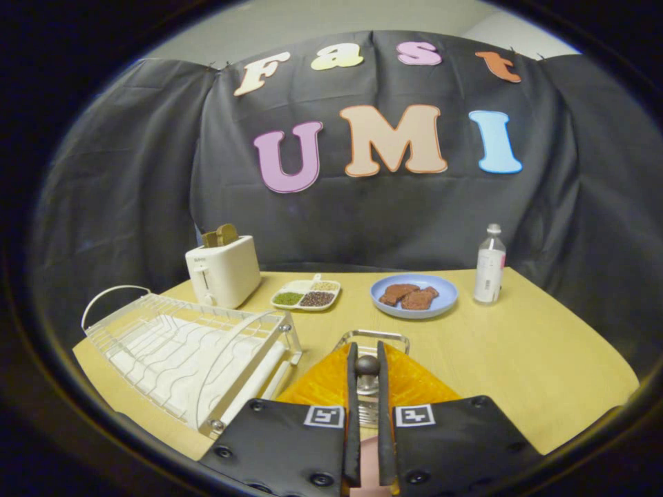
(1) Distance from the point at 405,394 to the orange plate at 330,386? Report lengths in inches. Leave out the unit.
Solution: 1.3
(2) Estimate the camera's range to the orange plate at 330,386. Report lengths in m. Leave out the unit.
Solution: 0.086
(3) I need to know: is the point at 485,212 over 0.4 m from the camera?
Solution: yes
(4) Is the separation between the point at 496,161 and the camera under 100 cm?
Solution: yes
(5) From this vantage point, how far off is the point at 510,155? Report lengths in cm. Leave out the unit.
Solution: 56.8
